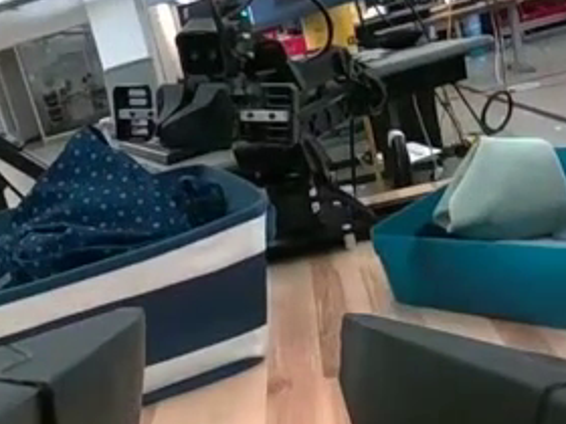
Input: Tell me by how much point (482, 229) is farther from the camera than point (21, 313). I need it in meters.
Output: 0.121 m.
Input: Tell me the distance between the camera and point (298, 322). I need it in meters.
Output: 0.605 m.
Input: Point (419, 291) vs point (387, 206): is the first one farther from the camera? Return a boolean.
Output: False
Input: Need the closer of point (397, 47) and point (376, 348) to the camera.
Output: Point (376, 348).
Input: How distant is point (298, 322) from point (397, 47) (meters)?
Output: 0.987 m.
